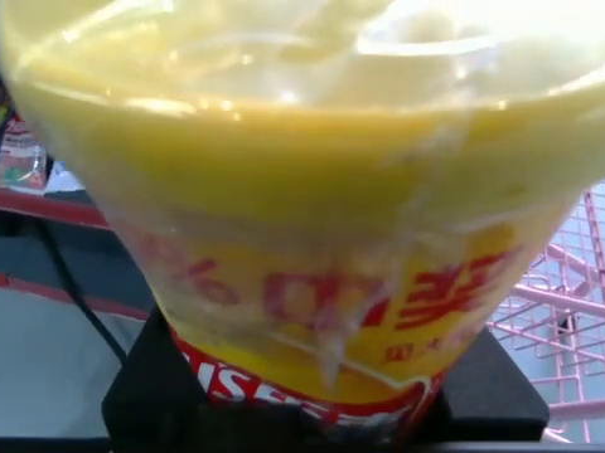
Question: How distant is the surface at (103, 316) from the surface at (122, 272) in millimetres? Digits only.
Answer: 132

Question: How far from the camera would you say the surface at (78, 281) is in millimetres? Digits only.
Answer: 1051

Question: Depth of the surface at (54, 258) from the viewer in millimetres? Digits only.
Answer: 1077

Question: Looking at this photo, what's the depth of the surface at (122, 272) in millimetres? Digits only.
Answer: 1056

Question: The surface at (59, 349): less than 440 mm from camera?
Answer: no

